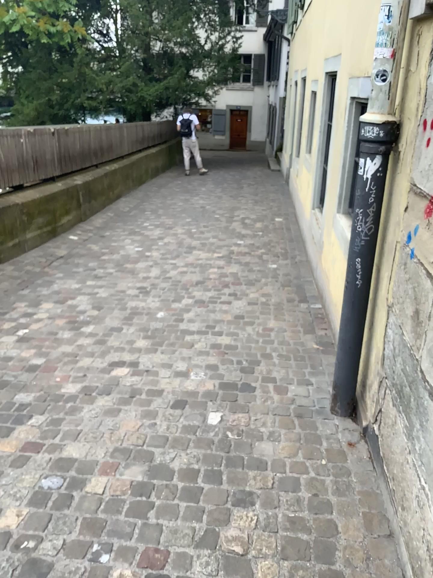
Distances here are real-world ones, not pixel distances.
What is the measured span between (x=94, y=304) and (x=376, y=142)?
259cm

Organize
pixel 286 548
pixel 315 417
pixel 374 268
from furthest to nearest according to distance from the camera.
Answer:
pixel 315 417
pixel 374 268
pixel 286 548

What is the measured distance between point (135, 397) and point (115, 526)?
2.77ft

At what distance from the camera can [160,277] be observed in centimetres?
446

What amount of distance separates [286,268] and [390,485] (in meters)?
3.12

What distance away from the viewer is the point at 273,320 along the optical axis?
348 centimetres

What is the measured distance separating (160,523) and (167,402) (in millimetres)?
795

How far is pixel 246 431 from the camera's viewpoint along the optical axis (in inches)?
88.3

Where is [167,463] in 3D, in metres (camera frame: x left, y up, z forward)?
(0.20, -0.76, 2.04)

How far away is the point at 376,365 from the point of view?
2148mm

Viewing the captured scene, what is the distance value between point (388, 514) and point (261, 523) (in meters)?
0.46

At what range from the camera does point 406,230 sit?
1822 millimetres

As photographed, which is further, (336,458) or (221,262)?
(221,262)

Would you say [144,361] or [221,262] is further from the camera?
[221,262]

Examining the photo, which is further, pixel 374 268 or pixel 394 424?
pixel 374 268

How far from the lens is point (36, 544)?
5.45 ft

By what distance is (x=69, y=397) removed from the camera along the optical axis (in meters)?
2.52

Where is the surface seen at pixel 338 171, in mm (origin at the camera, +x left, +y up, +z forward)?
(-956, 864, 3771)

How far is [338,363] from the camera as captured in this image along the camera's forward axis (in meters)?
2.49

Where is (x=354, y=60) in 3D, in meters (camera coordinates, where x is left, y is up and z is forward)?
(-0.99, 1.58, 3.45)

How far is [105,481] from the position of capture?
1936 millimetres

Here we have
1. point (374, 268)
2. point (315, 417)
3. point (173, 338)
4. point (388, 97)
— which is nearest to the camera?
point (388, 97)

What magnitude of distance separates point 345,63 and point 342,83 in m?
0.14
